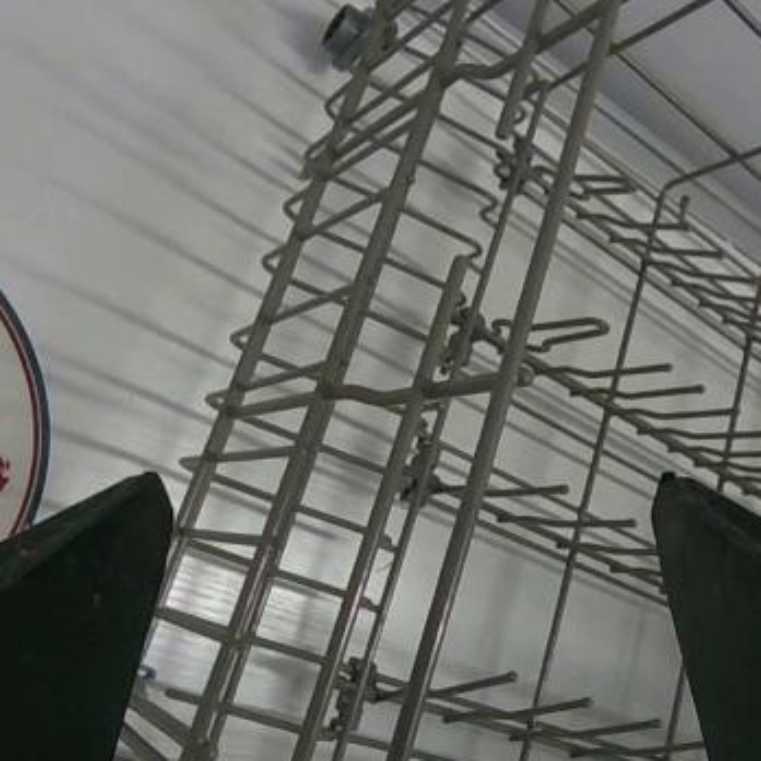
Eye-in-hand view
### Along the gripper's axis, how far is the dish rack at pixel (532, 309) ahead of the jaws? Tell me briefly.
Approximately 0.070 metres.

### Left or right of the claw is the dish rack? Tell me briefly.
My answer: right.

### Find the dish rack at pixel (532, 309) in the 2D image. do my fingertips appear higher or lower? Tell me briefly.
In the 2D image, the fingertips appear lower than the dish rack at pixel (532, 309).

